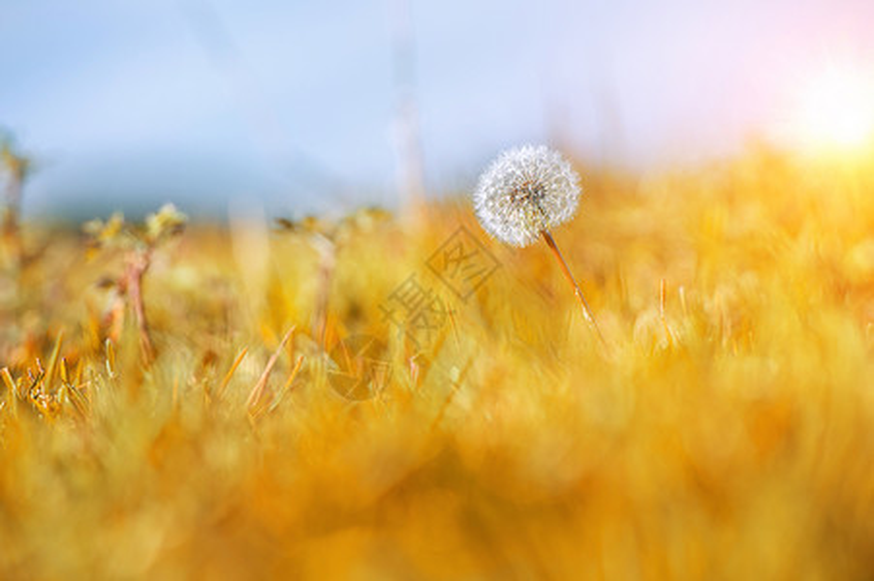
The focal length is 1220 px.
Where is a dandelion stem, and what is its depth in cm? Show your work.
Position in the image: (574, 285)
Endpoints: (543, 229), (605, 345)
Size in the image = sqrt((605 - 543)^2 + (345 - 229)^2) = 132 px
True size: about 5.5 cm
Depth = focal length * true size / size in the image = 1220 * 5.5 / 132 = 50.8 cm
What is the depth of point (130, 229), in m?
0.635
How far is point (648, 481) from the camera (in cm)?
38.3
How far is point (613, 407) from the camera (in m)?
0.424
